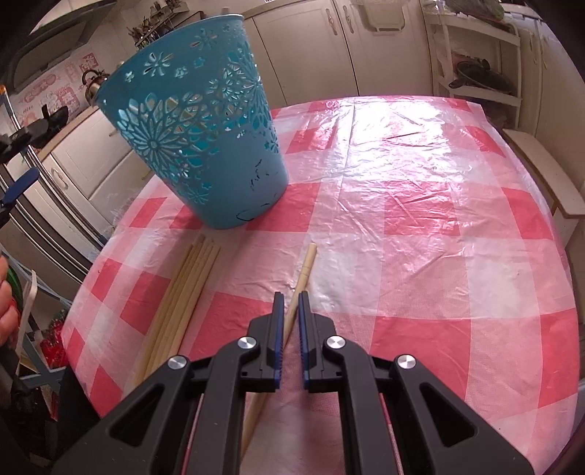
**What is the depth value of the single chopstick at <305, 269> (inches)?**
About 5.6 inches from the camera.

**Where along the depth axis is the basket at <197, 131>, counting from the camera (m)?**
Its depth is about 0.118 meters.

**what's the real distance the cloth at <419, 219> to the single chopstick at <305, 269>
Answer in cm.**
About 8.7 centimeters, straight-line.

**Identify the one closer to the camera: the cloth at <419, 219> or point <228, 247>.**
That's the cloth at <419, 219>.

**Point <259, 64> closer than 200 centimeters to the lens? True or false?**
true

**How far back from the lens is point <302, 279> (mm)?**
Roughly 138 millimeters from the viewpoint.

